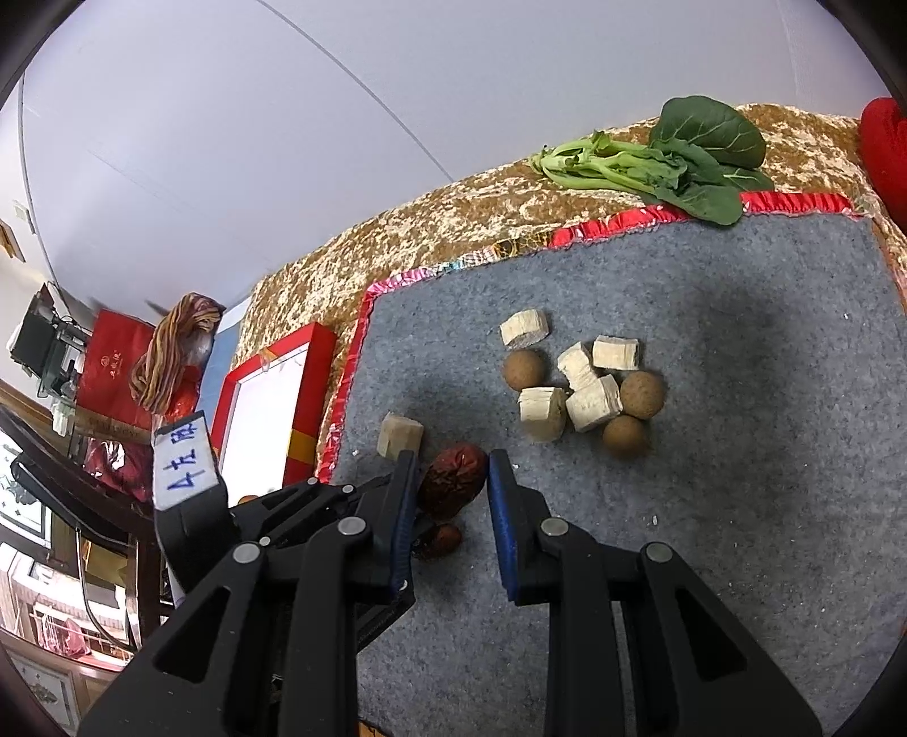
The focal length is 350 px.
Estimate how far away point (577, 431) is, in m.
0.166
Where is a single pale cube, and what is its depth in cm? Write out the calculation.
Position in the image: (401, 435)
Edges: (394, 462), (405, 417)
Apparent size = √((405 - 394)² + (462 - 417)²) = 46 px
Physical size ≈ 2.9 cm
Depth = focal length × physical size / apparent size = 350 × 2.9 / 46 = 22.1 cm
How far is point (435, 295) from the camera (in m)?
0.261
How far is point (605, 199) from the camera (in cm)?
20.8
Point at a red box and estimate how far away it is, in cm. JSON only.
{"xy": [309, 390], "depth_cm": 29.7}
